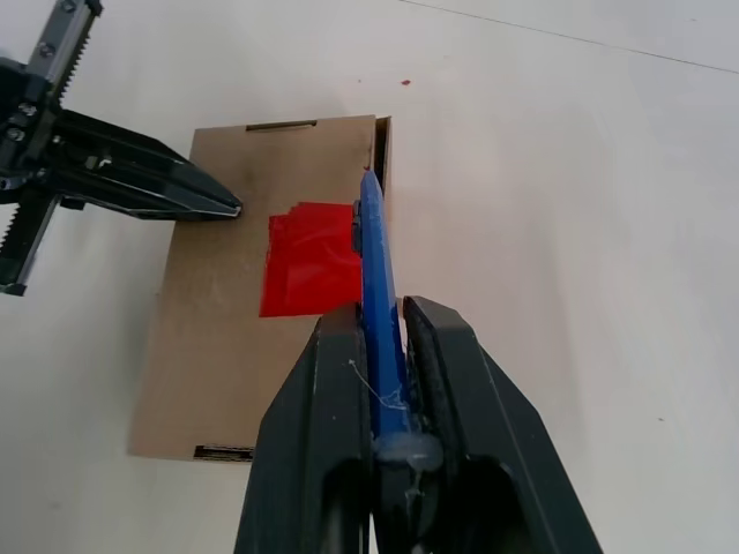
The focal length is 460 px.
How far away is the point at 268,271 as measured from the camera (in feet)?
0.576

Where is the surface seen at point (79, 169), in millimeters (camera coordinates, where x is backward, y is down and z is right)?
(-170, -40, -106)

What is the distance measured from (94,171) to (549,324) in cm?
20.9

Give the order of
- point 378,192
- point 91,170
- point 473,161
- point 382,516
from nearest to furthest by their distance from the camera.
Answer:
1. point 382,516
2. point 378,192
3. point 91,170
4. point 473,161

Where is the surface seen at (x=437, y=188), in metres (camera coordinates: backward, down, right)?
(-0.258, -0.049, 0.044)

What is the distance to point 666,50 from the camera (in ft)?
0.896

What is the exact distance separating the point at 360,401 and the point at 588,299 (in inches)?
7.66

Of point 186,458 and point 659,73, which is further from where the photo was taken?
point 659,73

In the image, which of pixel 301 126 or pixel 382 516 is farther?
pixel 301 126

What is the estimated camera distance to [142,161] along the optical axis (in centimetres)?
17.5

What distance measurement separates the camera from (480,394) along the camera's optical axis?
0.212 ft

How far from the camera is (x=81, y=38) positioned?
171 millimetres

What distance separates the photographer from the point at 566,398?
206 mm

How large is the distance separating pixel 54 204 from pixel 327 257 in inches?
4.49

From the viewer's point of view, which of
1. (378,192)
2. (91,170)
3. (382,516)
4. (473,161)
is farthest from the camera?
(473,161)

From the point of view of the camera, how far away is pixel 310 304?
0.539ft

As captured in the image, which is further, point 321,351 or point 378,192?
point 378,192

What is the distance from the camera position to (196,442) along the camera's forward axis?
154 mm

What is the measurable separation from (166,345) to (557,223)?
0.650ft

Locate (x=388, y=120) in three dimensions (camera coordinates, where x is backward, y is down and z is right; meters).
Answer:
(-0.197, -0.067, 0.012)

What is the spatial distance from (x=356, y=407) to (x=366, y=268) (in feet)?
0.126

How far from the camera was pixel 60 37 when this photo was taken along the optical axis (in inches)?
6.35

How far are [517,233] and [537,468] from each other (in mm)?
199
